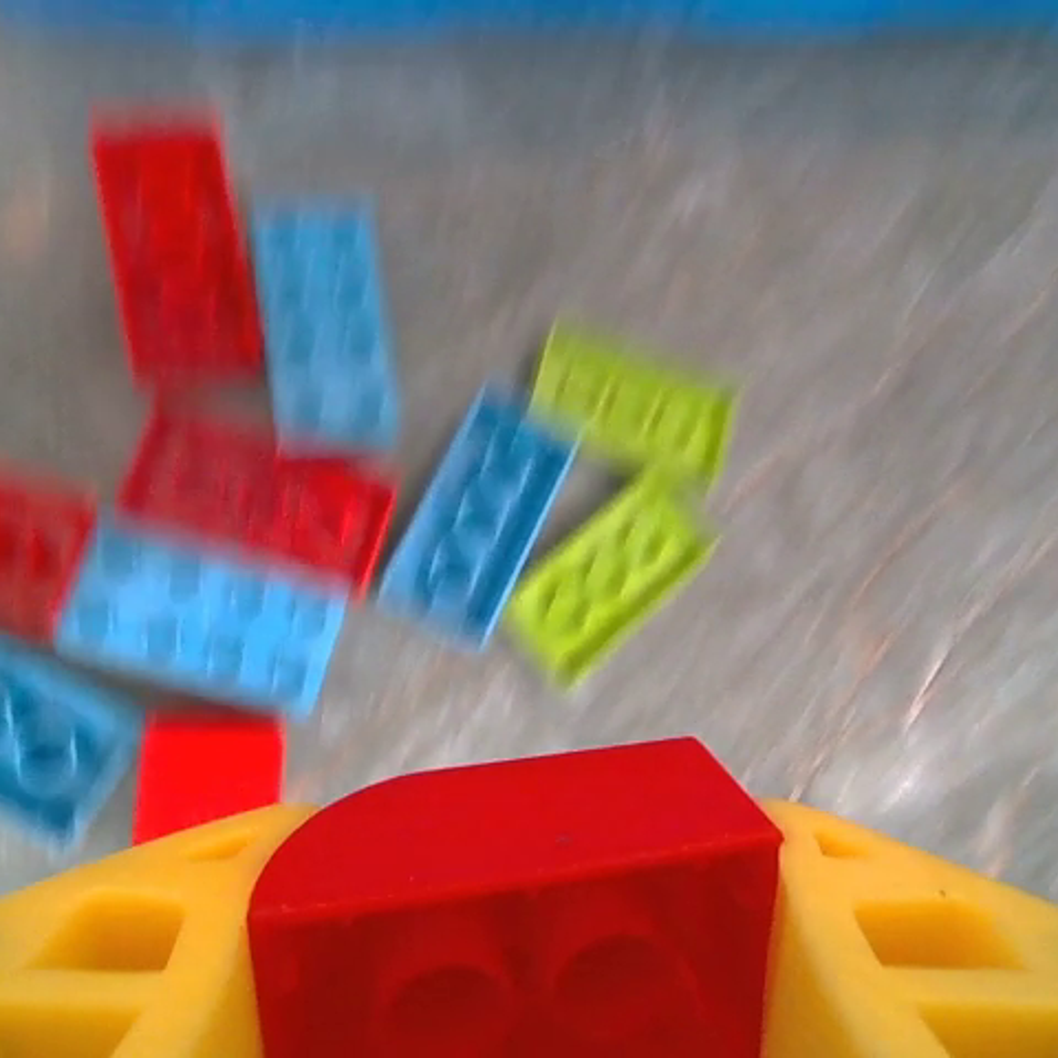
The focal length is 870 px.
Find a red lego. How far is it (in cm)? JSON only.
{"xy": [567, 904], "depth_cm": 6.7}
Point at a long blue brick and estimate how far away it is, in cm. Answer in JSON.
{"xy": [164, 611], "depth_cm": 21.0}
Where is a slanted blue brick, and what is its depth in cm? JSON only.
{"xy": [459, 560], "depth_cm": 23.4}
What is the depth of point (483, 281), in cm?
26.6
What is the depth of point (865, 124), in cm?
31.7
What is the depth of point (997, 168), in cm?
33.5
